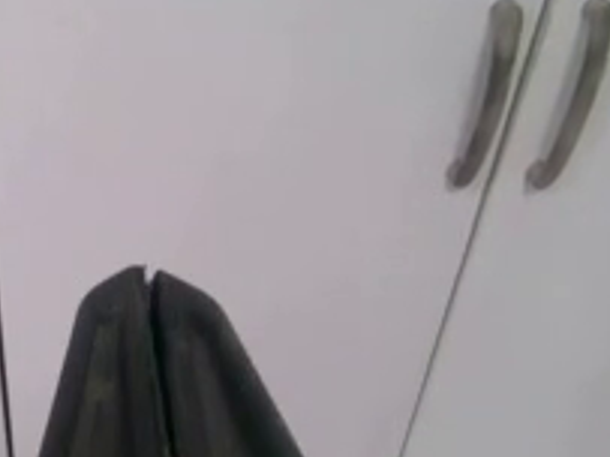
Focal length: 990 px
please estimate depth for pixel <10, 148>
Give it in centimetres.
about 48.4 cm
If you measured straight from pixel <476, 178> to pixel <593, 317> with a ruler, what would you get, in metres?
about 0.138 m
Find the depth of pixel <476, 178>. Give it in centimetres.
about 56.1 cm
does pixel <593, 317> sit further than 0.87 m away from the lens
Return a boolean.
false
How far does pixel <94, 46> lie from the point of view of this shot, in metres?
about 0.463 m
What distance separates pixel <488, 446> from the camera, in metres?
about 0.703 m
